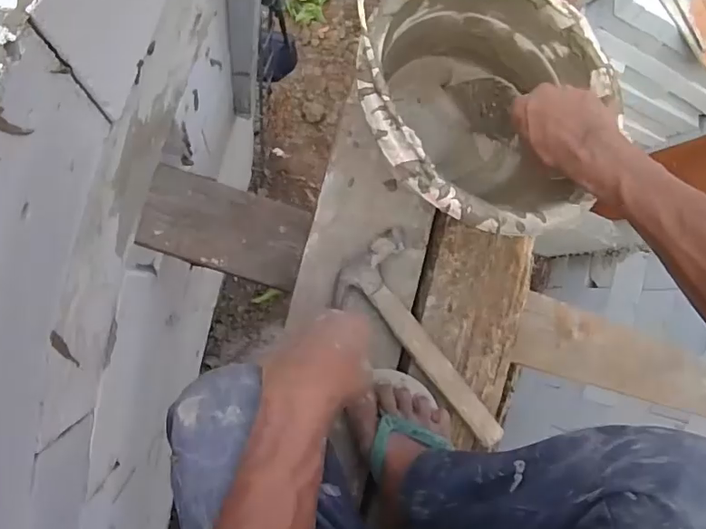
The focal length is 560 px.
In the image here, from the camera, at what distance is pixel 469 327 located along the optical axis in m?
0.697

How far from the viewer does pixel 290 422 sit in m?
0.386

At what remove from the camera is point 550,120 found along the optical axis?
17.80 inches

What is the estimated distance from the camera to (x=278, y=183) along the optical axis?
94.95 inches

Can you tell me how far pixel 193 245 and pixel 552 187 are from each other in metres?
0.453

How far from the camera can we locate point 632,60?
4.943 feet

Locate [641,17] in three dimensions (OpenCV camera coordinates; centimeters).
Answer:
(76.2, -67.2, 124.9)

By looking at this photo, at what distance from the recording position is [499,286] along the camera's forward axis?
0.703 metres

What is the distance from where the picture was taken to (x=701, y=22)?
123.2 centimetres

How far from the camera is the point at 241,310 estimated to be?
232.6cm

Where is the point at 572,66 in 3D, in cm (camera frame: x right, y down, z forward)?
(24.7, -22.7, 57.3)

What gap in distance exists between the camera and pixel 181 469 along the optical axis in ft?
1.348

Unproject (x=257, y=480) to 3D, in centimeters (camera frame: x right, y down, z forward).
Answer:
(-6.8, 15.1, 36.7)
